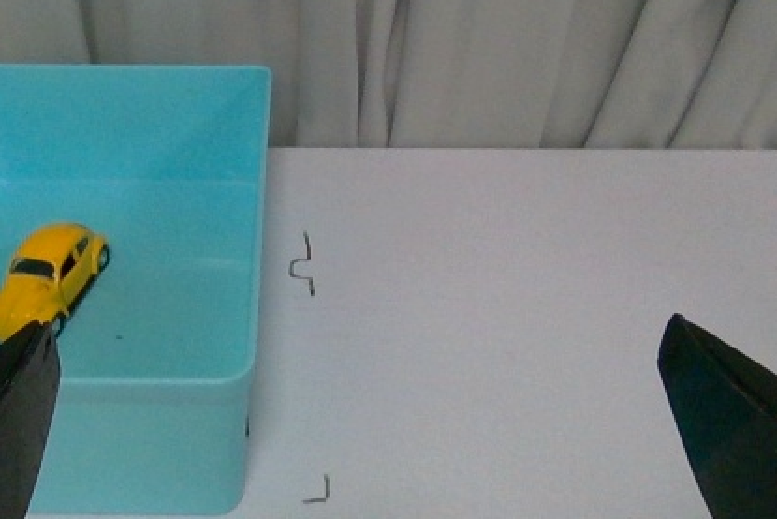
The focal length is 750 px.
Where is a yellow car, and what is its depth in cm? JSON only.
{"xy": [62, 257], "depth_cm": 44.8}
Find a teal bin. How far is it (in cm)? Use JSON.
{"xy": [137, 351], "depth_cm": 44.8}
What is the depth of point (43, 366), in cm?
9.6
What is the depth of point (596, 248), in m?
0.559
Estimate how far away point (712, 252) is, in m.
0.555
